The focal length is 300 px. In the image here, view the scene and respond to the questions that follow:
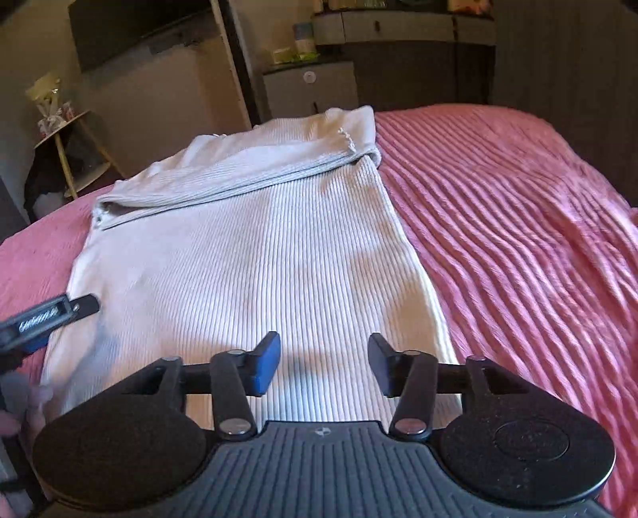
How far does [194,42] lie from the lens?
118.9 cm

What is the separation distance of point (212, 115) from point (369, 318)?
1.806m

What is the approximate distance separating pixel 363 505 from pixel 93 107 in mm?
2249

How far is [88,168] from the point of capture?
1473 millimetres

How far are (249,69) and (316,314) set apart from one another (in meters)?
1.435

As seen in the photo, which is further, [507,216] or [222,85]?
[222,85]

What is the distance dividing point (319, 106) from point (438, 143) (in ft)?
3.397

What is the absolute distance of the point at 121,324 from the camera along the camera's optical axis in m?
0.209

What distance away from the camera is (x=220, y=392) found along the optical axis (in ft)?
0.235

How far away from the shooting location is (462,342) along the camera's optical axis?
162 millimetres

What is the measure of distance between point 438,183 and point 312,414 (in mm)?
229

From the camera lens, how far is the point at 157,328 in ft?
0.660

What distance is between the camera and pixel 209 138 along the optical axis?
0.462m

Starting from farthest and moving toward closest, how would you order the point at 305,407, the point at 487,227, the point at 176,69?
the point at 176,69, the point at 487,227, the point at 305,407

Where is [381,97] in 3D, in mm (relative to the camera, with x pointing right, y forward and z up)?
(340, 1507, 1030)

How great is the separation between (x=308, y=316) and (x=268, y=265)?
5.9 centimetres

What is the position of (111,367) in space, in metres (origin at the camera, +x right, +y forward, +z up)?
(-0.167, 0.182, -0.075)

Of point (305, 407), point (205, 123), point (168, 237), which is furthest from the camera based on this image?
point (205, 123)

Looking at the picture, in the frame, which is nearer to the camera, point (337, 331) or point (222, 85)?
point (337, 331)

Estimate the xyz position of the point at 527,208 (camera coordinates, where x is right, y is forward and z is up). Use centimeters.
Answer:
(18.8, 22.4, 5.9)

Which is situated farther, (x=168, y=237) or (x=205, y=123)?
(x=205, y=123)

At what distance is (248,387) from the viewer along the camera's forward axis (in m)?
0.098

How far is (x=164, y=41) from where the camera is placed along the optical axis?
44.73 inches
